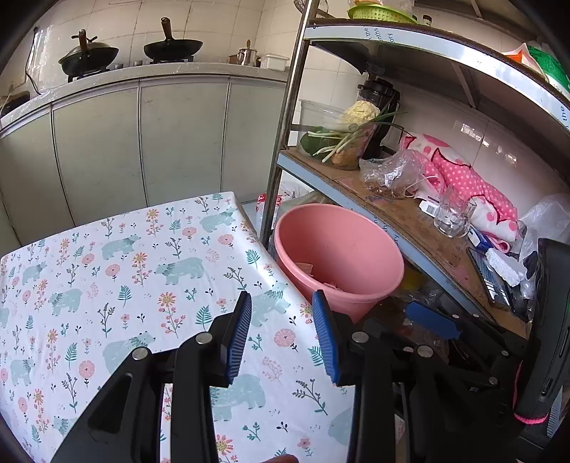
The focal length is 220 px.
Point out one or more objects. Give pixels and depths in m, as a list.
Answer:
- metal shelf (403, 217): 0.391 m
- pink bucket (338, 256): 0.479 m
- table (107, 285): 0.209 m

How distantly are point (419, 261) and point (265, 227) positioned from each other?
1.753ft

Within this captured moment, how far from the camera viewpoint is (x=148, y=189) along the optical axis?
2.769ft

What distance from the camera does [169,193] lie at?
93.4 cm

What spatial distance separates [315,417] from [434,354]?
0.147 m

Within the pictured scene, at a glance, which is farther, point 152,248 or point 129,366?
point 152,248

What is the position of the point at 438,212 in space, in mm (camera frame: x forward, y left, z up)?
(380, -330, 63)

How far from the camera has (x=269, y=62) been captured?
76.1 centimetres

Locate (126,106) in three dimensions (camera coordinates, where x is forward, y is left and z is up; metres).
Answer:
(0.558, 0.602, 0.521)

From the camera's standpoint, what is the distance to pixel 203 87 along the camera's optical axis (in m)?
0.707

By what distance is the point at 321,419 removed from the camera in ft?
0.484

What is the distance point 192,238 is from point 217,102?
79.2 centimetres

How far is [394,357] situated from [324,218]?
38.2 centimetres

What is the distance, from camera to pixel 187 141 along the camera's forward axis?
83.0 centimetres

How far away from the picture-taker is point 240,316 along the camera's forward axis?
9.7 centimetres

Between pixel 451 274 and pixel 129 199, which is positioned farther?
pixel 129 199

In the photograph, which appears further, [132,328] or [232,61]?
[232,61]

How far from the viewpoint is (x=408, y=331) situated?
57.3 centimetres
